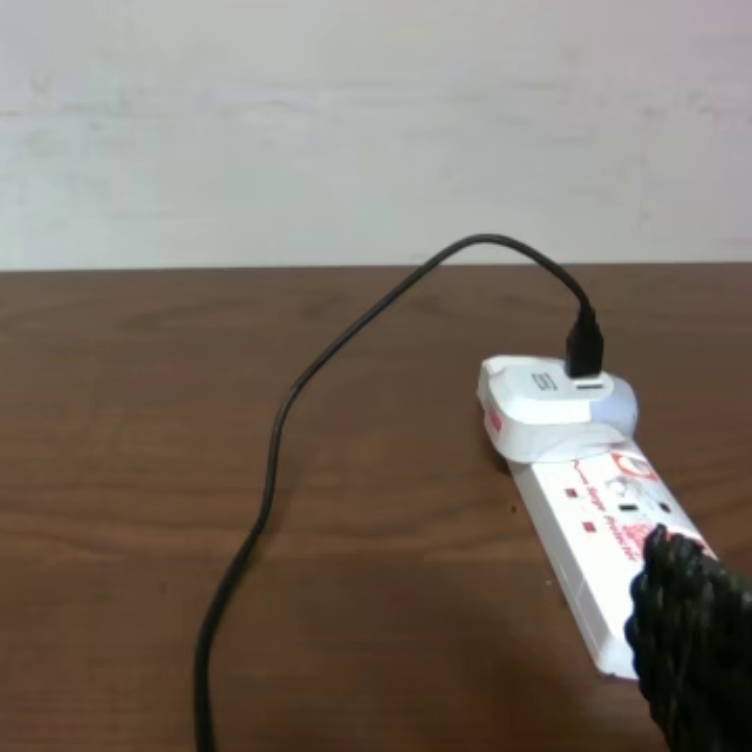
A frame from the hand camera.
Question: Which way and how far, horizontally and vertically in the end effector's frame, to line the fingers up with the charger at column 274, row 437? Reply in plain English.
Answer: The gripper should go 0.7 cm to the left and 12.5 cm down.

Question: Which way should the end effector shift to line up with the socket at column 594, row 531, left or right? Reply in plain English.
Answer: Should be right.

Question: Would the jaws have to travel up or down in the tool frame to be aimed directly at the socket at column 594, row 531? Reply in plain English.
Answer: To aim directly at the socket at column 594, row 531, the end effector must shift, in its own frame, down.

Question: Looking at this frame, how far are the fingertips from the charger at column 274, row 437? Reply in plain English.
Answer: Close to 29.7 cm.

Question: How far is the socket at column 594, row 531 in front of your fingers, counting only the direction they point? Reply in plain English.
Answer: 16.6 cm more.

